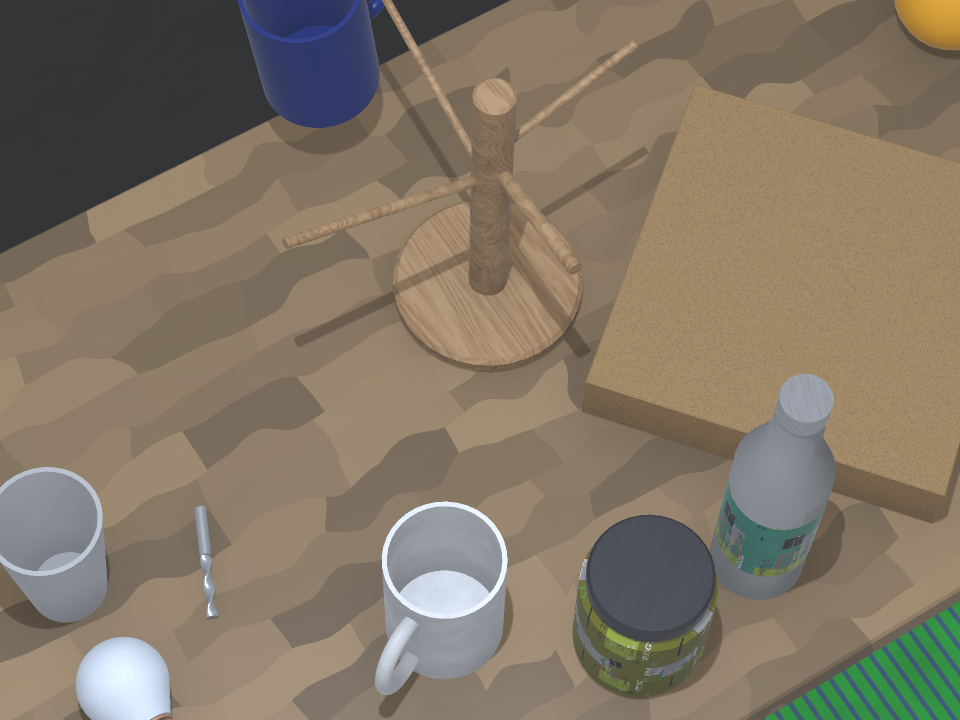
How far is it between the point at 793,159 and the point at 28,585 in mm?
578

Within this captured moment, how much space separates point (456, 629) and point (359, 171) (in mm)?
382

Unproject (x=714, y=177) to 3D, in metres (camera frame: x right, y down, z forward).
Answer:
(0.157, -0.122, 1.584)

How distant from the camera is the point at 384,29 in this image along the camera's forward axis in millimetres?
1981

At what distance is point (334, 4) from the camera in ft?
5.176

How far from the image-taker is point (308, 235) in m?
1.390

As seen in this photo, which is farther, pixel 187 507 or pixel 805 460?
pixel 187 507

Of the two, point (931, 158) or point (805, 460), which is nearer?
point (805, 460)

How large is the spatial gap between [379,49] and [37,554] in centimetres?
67.3

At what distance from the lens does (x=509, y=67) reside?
65.94 inches

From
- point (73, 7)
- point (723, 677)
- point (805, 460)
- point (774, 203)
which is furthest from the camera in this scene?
point (73, 7)

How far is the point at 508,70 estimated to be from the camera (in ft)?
5.492

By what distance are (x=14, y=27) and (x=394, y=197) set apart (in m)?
0.314

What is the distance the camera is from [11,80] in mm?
1754

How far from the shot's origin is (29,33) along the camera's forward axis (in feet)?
5.643

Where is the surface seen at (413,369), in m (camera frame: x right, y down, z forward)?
(-0.044, 0.006, 1.567)

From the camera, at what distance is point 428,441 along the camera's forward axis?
154.4 cm

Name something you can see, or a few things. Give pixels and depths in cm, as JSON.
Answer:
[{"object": "jar", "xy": [644, 605], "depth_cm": 138.0}]
